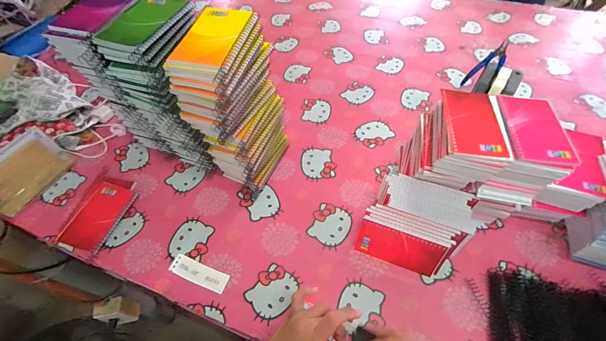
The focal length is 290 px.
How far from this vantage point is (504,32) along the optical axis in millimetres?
881

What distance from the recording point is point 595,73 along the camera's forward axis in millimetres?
763

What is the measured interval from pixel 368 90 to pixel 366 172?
0.26 meters

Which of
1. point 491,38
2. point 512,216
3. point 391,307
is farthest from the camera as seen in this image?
point 491,38

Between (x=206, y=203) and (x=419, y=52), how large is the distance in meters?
0.71

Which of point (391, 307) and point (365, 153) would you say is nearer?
point (391, 307)

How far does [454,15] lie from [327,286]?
0.96 m

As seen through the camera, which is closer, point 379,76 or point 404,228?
point 404,228

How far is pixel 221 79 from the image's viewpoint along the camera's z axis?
359mm

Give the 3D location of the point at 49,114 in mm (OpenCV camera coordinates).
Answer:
(-556, -123, 637)

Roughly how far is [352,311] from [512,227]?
36.1 centimetres

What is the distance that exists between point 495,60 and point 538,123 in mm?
263

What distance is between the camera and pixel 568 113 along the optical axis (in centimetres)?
67.6

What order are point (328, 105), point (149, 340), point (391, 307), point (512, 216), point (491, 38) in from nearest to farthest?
point (391, 307)
point (512, 216)
point (328, 105)
point (491, 38)
point (149, 340)

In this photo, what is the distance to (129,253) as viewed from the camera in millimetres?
521

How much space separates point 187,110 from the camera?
0.45m

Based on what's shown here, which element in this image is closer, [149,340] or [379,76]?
[379,76]

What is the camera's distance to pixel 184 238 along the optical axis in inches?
21.07

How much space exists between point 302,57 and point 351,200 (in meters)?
0.48

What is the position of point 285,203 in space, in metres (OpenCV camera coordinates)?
(-0.035, 0.064, 0.572)

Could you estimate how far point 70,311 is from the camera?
1197 millimetres

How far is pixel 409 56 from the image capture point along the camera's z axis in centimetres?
82.7

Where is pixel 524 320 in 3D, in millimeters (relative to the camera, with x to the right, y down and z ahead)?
(326, 221, 426)
